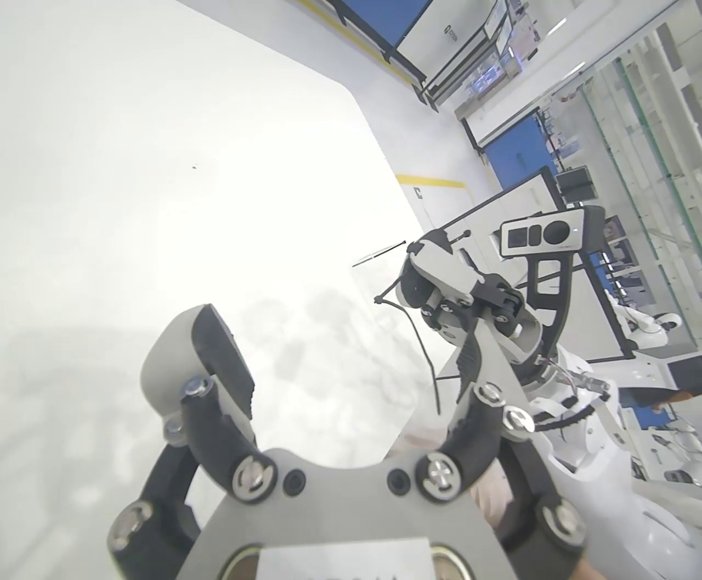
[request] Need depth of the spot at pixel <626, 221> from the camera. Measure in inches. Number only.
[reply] 122.2
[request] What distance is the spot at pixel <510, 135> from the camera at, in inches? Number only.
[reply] 131.8
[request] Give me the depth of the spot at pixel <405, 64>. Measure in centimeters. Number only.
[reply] 245.6
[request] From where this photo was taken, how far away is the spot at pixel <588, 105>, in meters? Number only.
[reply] 2.931
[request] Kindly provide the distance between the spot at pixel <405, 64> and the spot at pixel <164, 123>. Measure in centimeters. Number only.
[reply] 327.1
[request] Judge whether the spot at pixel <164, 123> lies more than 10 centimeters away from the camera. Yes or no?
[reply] yes
